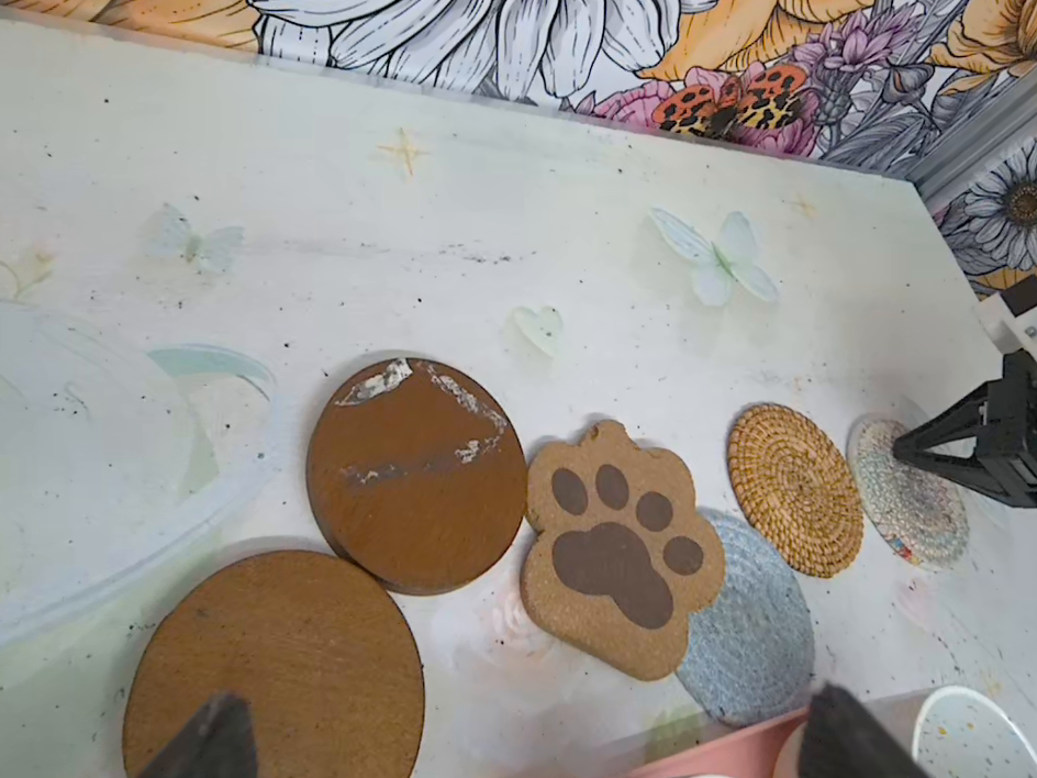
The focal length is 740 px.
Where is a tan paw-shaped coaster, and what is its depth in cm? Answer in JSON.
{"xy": [628, 563], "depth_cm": 38.7}
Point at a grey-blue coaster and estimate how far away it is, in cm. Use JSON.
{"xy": [746, 673], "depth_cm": 39.4}
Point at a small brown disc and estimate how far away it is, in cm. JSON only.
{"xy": [291, 635], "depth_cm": 29.6}
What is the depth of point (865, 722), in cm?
8.5
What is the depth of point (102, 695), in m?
0.267
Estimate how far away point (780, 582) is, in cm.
43.5
